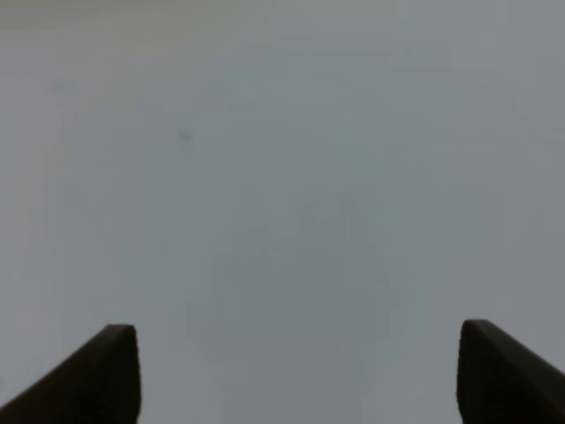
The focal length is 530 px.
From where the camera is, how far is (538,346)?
0.332 ft

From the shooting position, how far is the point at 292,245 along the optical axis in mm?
367

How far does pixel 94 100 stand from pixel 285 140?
0.14 m

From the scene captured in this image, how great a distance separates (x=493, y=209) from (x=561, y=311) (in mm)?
80

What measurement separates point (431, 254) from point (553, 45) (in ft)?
0.58

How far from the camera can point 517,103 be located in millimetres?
379

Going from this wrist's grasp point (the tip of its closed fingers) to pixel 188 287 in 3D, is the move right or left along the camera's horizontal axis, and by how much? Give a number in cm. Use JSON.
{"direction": "left", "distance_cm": 6.8}

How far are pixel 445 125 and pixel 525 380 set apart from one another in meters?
0.30

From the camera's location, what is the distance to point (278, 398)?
0.35 meters

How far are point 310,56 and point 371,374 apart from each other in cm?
22.6

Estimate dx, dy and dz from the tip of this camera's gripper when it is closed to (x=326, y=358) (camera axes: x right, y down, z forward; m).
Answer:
(0.026, 0.064, 0.236)

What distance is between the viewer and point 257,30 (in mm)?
391

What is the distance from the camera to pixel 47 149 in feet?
1.25

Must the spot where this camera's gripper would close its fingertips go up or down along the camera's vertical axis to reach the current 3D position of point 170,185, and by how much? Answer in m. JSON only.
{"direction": "up", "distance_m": 0.052}

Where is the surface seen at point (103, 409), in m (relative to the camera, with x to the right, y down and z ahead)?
(-0.038, 0.042, 0.115)

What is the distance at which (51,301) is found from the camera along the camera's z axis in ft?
1.20

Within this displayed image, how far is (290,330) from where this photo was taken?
35.9cm

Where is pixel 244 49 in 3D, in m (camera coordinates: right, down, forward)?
(-0.027, -0.121, 0.390)

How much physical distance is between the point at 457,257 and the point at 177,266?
192 mm

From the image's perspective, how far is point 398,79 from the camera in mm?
383

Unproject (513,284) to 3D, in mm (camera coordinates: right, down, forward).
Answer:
(156, 46, 360)

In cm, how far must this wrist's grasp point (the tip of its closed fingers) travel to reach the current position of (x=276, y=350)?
24.5
